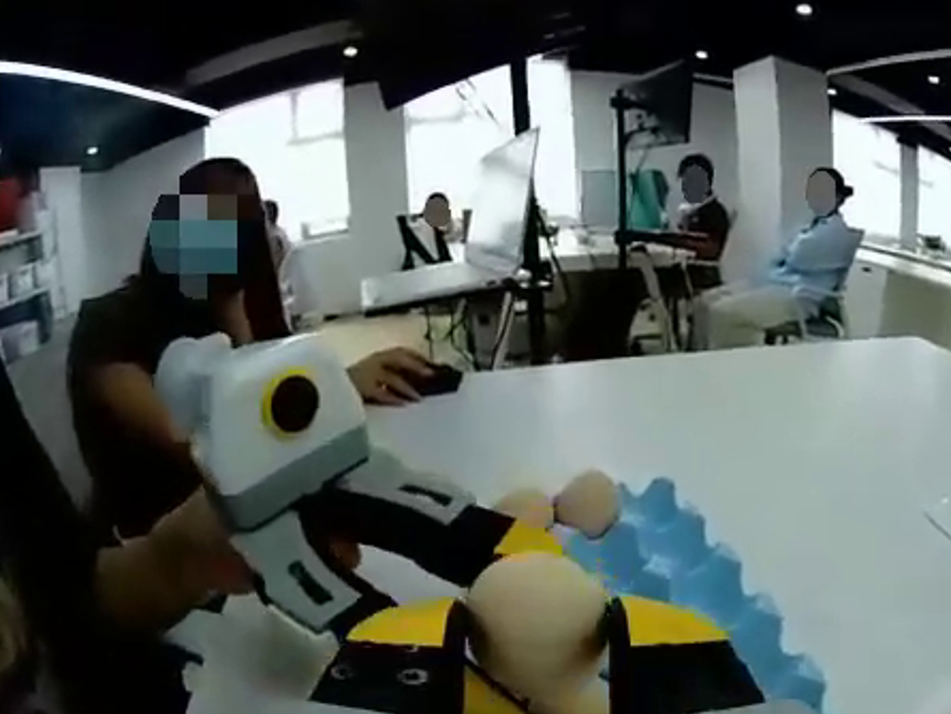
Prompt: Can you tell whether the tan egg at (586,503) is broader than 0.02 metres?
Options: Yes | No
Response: Yes

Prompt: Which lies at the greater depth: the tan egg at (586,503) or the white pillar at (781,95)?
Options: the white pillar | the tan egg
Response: the white pillar

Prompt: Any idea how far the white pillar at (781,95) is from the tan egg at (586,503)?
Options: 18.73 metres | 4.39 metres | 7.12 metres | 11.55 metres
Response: 4.39 metres

